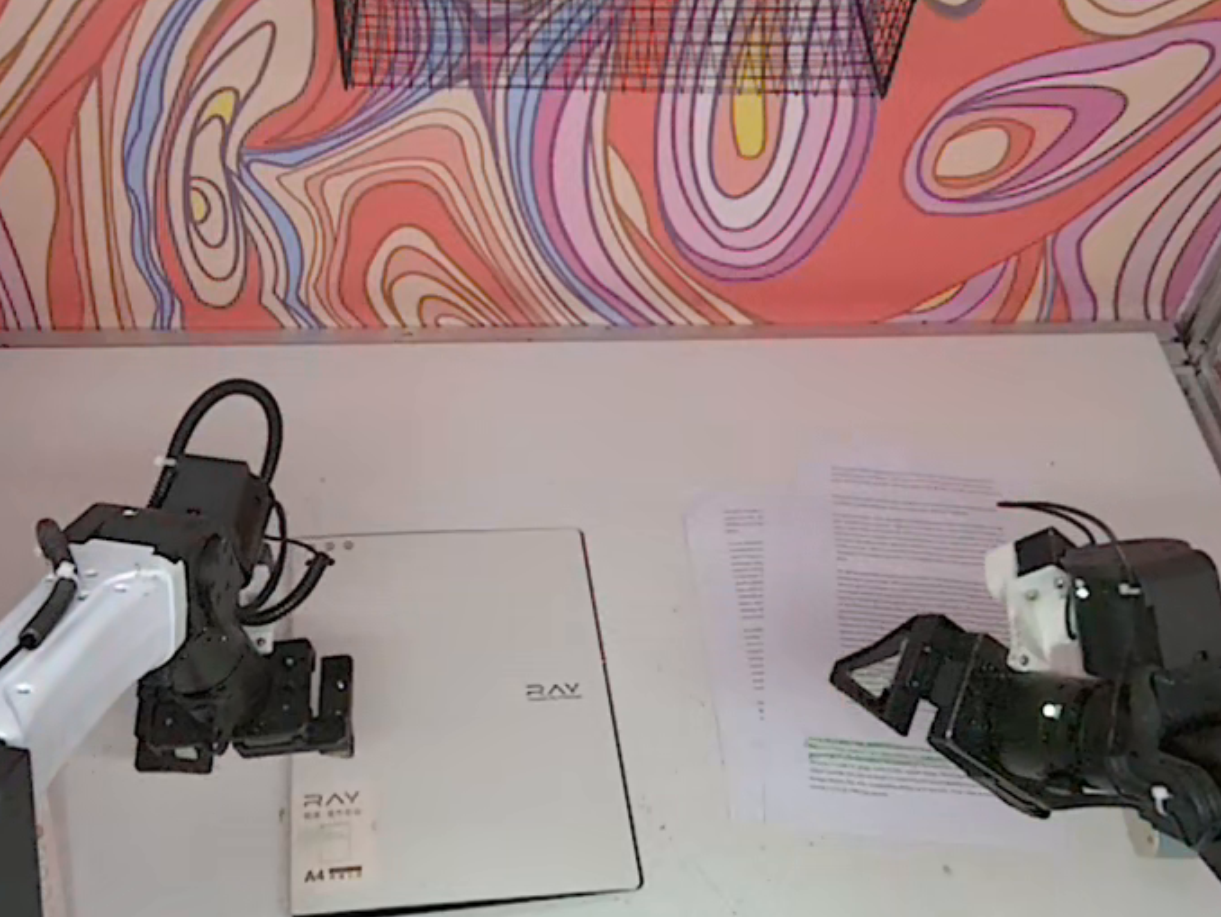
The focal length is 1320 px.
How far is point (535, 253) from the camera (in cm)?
121.9
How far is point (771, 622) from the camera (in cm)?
104.3
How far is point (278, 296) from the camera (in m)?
1.247
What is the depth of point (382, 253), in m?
1.216
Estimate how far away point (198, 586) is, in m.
0.683
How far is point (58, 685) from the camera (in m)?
0.548
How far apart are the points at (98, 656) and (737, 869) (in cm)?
50.4
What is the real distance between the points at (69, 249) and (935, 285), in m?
0.805
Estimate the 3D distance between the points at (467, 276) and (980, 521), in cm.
50.6
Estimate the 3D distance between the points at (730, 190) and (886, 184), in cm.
13.8
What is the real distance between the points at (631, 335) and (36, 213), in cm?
55.5
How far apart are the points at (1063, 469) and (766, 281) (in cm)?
31.3
